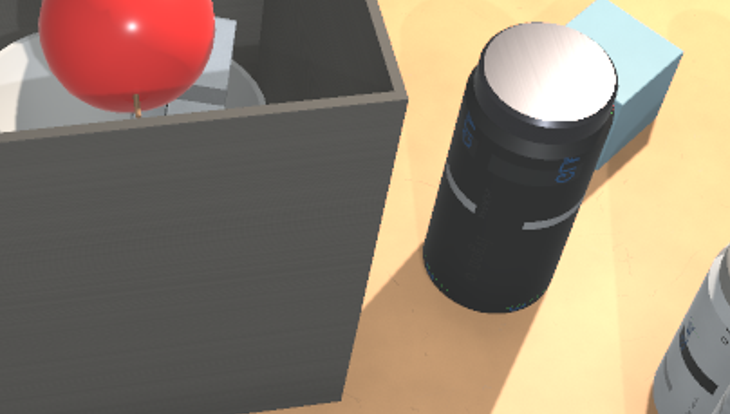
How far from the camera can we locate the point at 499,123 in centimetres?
71.8

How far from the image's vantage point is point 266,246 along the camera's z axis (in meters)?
0.664

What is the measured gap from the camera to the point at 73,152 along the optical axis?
1.928 ft

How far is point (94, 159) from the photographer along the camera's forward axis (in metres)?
0.594

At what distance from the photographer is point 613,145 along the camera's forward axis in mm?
881

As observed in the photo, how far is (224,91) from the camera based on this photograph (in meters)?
0.740

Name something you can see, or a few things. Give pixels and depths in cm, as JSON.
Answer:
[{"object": "jar", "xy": [519, 165], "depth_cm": 72.6}]

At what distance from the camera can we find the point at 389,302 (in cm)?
82.0

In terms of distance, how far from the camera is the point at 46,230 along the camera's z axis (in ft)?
2.036
